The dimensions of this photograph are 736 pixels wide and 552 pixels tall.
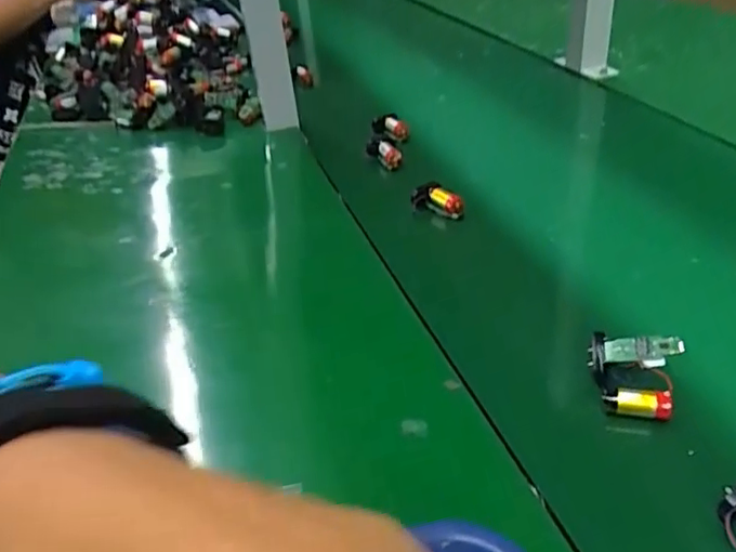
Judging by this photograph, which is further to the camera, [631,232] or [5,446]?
[631,232]

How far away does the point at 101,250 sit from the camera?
567 mm

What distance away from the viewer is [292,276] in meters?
0.71

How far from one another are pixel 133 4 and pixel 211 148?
1.362ft

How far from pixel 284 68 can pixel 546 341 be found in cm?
57.9

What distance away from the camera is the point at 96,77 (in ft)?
2.91

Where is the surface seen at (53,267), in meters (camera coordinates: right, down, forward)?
(-0.286, -0.007, 0.583)

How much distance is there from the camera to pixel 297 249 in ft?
2.28

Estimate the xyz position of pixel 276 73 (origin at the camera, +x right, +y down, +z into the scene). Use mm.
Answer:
(-146, -324, 1024)

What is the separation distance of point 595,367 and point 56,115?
777mm

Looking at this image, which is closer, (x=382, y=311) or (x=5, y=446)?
(x=5, y=446)

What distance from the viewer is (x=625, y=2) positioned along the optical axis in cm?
119.3

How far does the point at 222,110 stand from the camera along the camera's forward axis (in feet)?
2.67

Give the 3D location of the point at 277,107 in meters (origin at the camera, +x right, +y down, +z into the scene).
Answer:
(-0.151, -0.282, 1.074)

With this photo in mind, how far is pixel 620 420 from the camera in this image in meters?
0.38

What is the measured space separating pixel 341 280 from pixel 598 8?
0.49m

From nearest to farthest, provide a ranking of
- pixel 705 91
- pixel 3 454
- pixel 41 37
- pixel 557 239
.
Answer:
1. pixel 3 454
2. pixel 557 239
3. pixel 705 91
4. pixel 41 37

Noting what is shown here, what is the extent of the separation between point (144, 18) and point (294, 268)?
542mm

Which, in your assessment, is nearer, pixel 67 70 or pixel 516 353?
pixel 516 353

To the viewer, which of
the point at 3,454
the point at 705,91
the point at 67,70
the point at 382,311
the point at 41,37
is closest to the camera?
the point at 3,454

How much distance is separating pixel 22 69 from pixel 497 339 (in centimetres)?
109.3

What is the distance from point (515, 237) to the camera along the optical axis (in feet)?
2.52

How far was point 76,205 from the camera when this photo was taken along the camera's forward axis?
2.179ft
